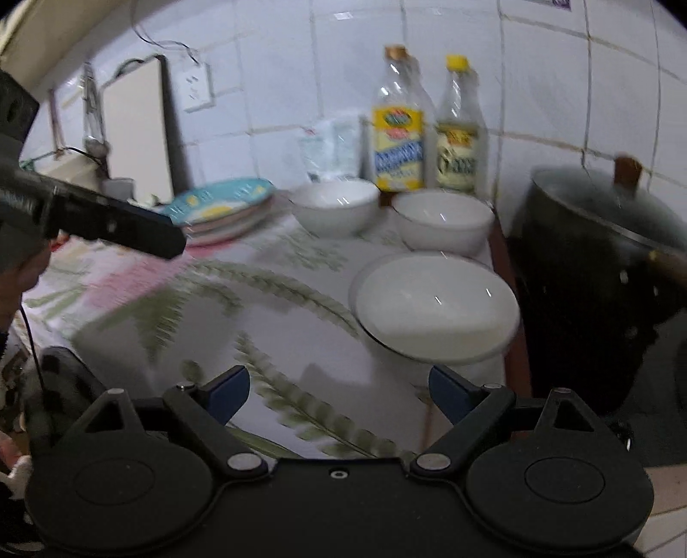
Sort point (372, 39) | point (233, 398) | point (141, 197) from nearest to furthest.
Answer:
point (233, 398) < point (372, 39) < point (141, 197)

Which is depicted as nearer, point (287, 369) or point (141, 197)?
point (287, 369)

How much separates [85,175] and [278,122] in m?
0.582

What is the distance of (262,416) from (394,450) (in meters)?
0.096

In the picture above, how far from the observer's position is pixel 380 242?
40.5 cm

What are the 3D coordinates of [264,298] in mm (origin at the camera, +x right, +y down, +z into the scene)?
(-76, 1, 329)

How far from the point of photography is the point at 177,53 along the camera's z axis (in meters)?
0.467

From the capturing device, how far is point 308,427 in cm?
20.6

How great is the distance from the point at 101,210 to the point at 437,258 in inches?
9.41

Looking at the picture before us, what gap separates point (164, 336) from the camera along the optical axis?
29.1 cm

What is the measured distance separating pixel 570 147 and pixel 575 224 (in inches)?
10.68

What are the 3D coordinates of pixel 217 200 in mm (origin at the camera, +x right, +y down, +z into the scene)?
(-222, -178, 539)

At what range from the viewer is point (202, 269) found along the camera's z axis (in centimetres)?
39.2

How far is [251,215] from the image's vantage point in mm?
432

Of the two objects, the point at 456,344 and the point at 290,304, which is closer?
the point at 456,344

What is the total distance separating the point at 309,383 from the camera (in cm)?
23.7

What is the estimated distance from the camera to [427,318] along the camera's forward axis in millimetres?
264

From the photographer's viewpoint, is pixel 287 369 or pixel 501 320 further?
pixel 287 369

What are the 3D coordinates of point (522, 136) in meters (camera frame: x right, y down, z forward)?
(0.296, -0.258, 0.402)

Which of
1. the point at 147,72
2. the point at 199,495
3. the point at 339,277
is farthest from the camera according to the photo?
the point at 147,72

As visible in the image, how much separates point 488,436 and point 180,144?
778 mm

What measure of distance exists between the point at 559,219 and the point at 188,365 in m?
0.380

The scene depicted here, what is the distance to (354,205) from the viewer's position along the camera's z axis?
36.2 centimetres
